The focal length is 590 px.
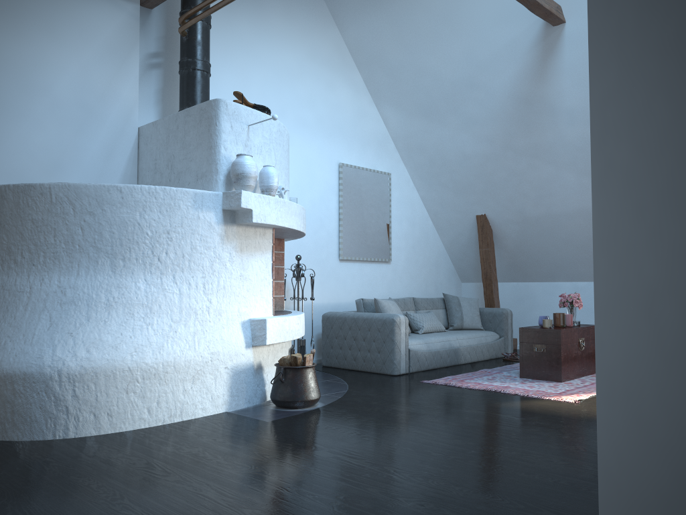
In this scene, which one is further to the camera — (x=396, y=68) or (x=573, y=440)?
(x=396, y=68)

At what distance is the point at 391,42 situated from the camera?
279 inches

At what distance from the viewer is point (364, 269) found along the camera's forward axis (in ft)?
24.9

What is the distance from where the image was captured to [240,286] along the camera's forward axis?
4.49 meters

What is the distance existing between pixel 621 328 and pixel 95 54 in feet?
17.0

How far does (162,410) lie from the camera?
386 centimetres

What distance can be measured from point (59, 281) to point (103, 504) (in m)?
1.89

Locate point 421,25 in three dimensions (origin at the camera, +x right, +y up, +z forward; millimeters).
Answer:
(886, 2626, 6741)

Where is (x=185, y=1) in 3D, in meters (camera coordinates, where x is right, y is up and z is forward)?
(-1.42, 2.31, 5.38)

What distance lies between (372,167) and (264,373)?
385 cm

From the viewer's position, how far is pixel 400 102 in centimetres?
758

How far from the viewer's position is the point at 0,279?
3.96m

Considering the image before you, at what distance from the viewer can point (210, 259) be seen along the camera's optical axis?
14.1ft

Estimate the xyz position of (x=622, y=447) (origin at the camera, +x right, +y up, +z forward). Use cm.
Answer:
(39, -26, 82)

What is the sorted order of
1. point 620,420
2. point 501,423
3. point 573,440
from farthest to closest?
1. point 501,423
2. point 573,440
3. point 620,420

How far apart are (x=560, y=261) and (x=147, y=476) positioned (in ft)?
20.9

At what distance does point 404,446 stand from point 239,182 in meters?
2.21

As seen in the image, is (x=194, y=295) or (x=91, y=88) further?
(x=91, y=88)

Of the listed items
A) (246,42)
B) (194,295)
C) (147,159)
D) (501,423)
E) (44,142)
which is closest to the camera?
(501,423)

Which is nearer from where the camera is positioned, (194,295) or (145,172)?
(194,295)

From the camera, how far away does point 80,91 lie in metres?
4.89

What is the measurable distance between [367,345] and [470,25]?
3605 mm

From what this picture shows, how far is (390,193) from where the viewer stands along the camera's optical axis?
7.95 metres
